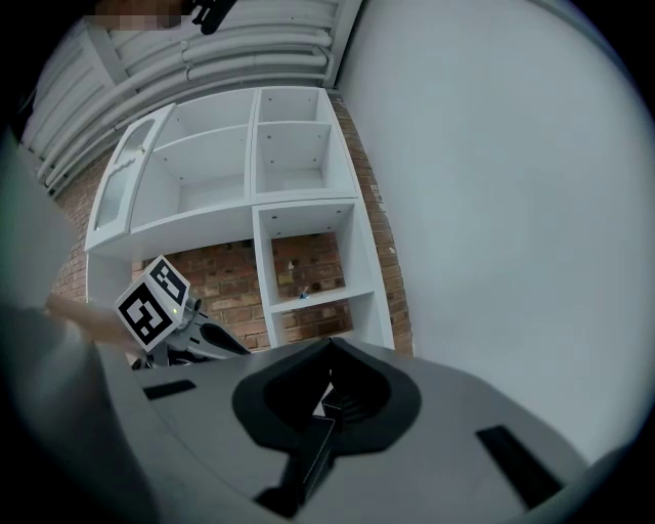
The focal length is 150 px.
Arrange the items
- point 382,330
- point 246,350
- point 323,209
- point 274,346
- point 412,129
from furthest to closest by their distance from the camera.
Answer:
point 412,129
point 323,209
point 382,330
point 274,346
point 246,350

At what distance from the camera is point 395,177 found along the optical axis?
2.159 feet

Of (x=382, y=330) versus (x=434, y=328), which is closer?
(x=382, y=330)

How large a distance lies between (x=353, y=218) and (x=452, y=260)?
0.379 meters

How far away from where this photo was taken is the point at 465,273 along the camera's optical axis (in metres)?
0.411

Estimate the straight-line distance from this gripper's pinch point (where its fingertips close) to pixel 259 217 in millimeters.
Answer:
341

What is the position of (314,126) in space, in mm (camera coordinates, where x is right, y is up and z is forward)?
(-56, 475, 438)

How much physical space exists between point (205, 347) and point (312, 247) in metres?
0.548

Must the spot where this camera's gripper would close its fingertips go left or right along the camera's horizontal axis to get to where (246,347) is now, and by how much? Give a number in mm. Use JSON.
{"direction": "left", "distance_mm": 126}

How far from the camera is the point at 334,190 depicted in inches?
15.63

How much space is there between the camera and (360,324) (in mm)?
483

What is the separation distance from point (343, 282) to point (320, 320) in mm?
188

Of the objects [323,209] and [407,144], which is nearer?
[323,209]

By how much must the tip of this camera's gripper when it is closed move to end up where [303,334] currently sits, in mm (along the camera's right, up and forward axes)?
(-104, -243, 484)

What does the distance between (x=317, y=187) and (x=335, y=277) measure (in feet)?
1.338

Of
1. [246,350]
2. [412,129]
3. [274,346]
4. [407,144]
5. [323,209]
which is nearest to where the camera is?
[246,350]

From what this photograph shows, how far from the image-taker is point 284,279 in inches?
24.20

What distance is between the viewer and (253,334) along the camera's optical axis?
55.0cm

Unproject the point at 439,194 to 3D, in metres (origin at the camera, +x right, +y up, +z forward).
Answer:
(0.386, 0.238, 0.458)

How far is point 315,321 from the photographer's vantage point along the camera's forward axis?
24.02 inches

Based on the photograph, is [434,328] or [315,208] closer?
[315,208]

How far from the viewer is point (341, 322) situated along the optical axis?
63.2 cm

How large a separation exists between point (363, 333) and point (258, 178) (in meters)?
0.576

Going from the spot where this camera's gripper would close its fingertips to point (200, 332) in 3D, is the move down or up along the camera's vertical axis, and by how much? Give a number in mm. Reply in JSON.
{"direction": "down", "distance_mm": 44}

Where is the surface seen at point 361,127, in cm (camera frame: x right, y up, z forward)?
(20.1, 87.2, 80.5)

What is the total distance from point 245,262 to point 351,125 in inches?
44.52

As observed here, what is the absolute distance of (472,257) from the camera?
0.379m
